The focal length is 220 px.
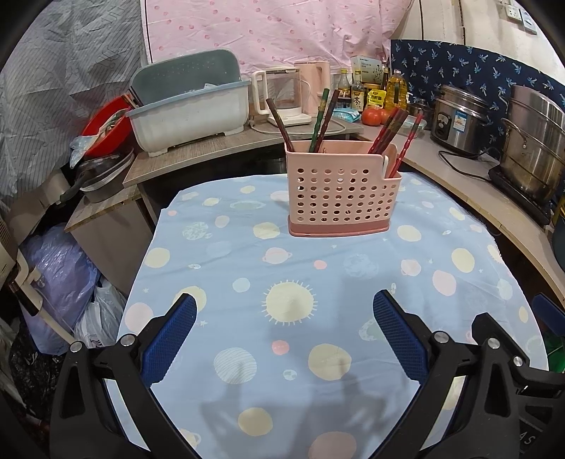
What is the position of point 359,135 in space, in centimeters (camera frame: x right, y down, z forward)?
(27.6, -33.9, 70.1)

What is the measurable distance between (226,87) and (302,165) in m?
0.450

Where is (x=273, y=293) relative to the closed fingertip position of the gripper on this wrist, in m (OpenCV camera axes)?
(-0.013, 0.051, 0.151)

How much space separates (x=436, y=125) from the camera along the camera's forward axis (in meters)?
0.630

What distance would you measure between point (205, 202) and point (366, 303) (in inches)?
14.98

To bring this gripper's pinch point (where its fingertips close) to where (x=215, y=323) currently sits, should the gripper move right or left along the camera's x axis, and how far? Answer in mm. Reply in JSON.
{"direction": "left", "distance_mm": 84}

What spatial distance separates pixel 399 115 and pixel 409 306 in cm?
26.5

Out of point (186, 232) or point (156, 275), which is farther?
point (186, 232)

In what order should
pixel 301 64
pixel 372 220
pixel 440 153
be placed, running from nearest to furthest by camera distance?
1. pixel 372 220
2. pixel 440 153
3. pixel 301 64

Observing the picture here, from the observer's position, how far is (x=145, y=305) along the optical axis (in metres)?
0.258

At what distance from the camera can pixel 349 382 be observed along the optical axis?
183mm

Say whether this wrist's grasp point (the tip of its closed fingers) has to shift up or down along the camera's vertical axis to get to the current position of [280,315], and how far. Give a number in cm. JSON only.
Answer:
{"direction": "down", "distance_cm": 7.2}

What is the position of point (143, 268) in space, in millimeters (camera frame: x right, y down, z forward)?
(-238, 67, 311)

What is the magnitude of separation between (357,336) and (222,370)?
0.161 meters

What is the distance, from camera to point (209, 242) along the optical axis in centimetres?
36.3

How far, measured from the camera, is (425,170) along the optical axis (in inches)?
19.57

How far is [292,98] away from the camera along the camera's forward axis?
883mm

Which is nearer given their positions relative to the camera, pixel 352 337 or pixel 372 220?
pixel 352 337

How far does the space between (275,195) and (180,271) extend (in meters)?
0.255

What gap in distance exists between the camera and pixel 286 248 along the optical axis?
345mm

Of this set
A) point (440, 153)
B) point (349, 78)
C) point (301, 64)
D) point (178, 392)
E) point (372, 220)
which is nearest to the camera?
point (178, 392)

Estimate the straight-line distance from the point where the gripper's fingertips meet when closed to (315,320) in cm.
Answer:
14.5

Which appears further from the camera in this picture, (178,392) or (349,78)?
(349,78)

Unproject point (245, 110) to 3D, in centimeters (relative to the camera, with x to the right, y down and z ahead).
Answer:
(-12.4, -38.7, 62.8)

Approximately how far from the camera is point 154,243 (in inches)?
14.27

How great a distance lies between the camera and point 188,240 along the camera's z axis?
0.367 meters

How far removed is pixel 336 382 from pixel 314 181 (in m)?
0.262
